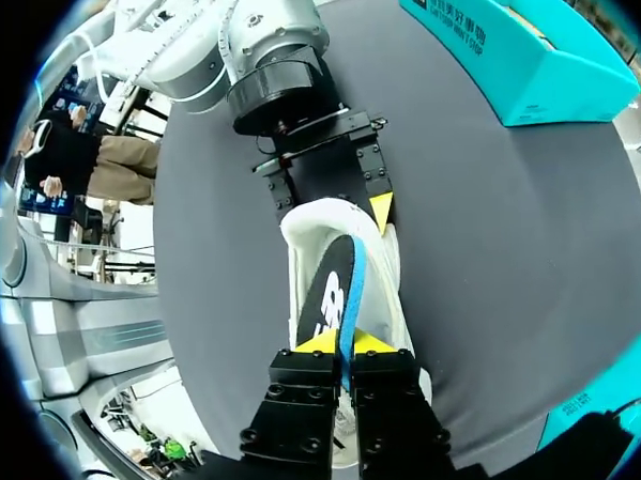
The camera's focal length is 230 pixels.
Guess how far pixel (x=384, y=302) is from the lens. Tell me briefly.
13.9 cm or so.
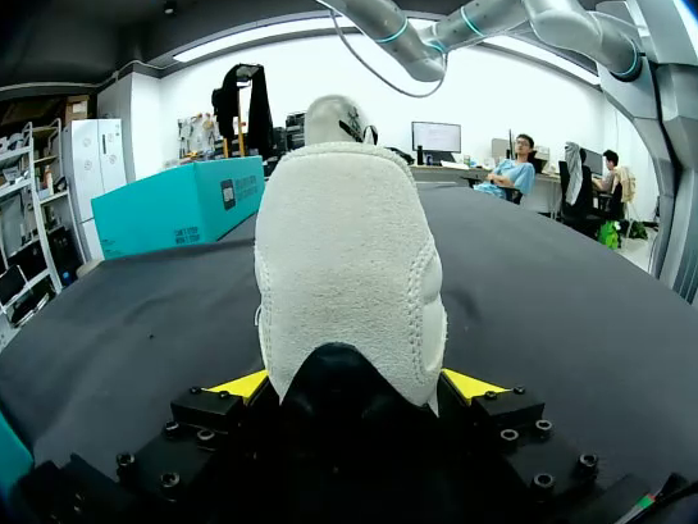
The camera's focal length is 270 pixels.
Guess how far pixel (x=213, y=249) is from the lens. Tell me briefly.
38.2 cm or so.
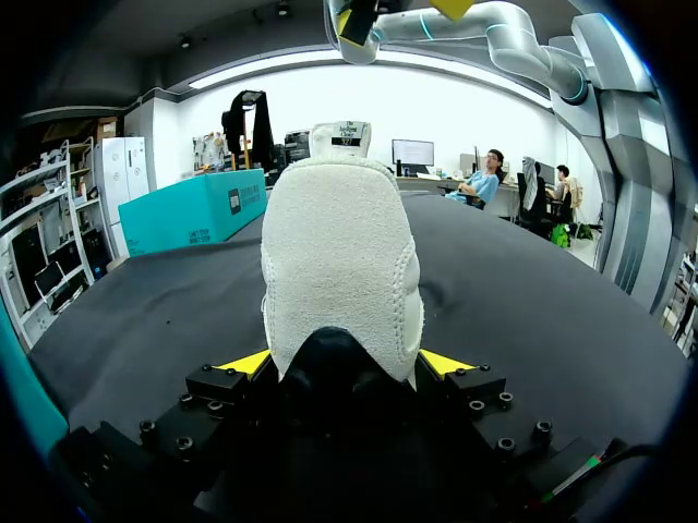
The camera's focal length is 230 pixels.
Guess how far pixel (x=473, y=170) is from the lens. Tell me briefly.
275.4 cm or so.
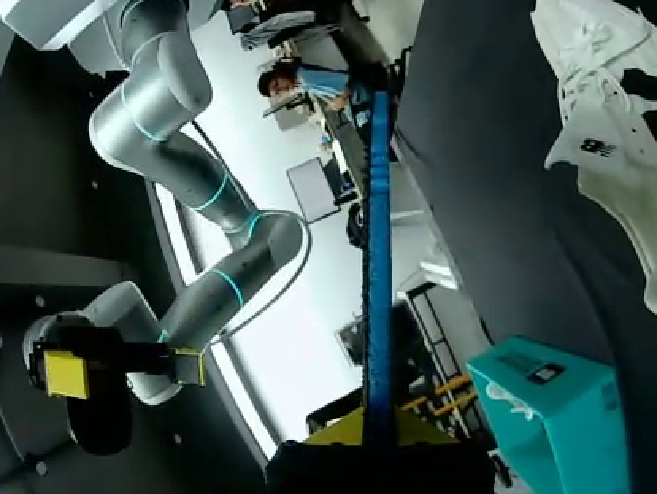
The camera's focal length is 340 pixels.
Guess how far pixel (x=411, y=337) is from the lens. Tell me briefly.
269.5 cm or so.
